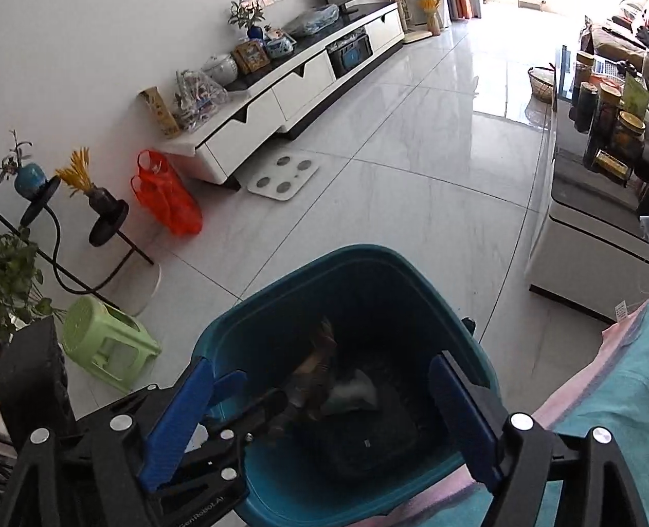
Depth of the spot at pixel (138, 106) from the viewer? Round it.
=> 122 centimeters
Give the depth of the spot at pixel (255, 68) relative to the camera. Round it.
=> 145 centimeters
From where this photo was taken, how far away is the spot at pixel (439, 227)? Round it.
=> 106 centimeters
What's the camera's distance to the spot at pixel (385, 214)? Round it.
=> 117 centimeters
Tell me the distance between the camera and the spot at pixel (489, 186). Round it.
=> 111 centimeters
Work out how far the spot at pixel (395, 210) is from the camera's viewpoint. Round it.
=> 117 centimeters
What is the distance between the camera and the spot at pixel (133, 302)? Round it.
=> 129 centimeters
